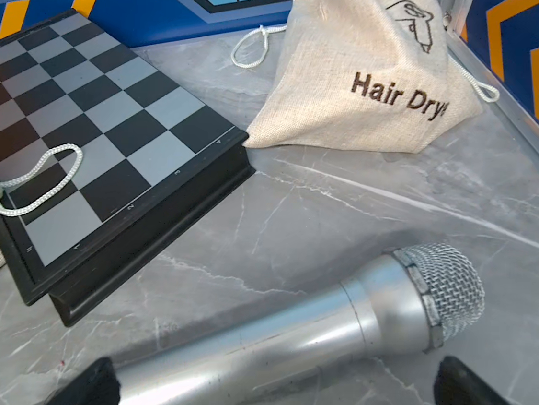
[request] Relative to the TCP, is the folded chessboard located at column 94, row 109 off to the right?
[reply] no
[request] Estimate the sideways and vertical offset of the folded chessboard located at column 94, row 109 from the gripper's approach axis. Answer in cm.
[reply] left 15.1, up 2.6
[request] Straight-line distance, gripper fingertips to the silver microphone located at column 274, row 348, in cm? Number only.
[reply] 5.8
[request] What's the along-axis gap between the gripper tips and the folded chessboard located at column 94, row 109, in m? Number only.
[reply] 0.201
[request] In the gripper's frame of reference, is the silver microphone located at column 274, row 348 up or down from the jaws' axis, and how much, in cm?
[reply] down 4.0
